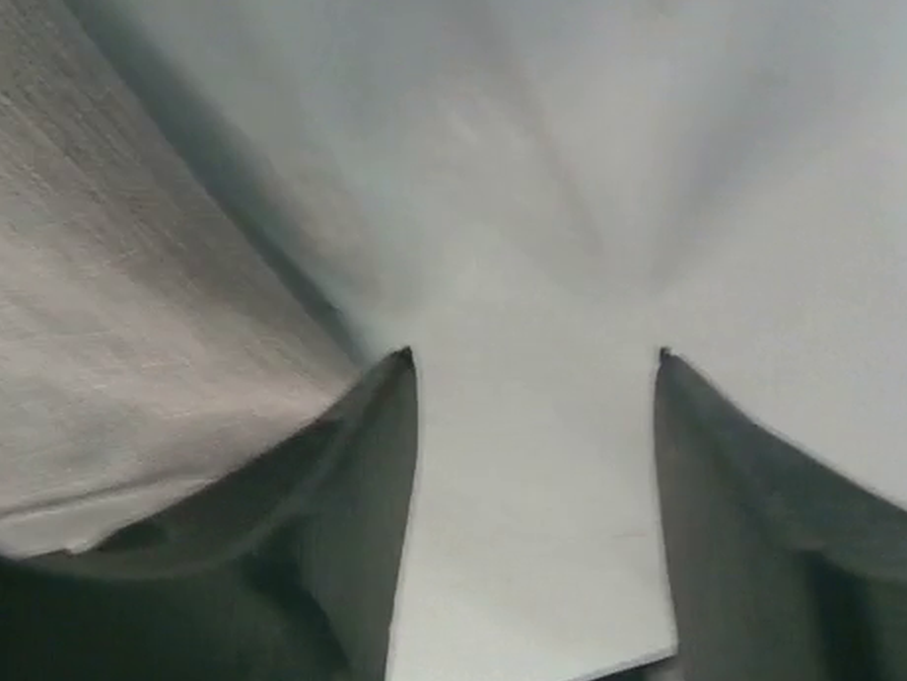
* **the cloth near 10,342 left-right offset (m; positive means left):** 0.097
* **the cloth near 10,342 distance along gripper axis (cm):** 0.8
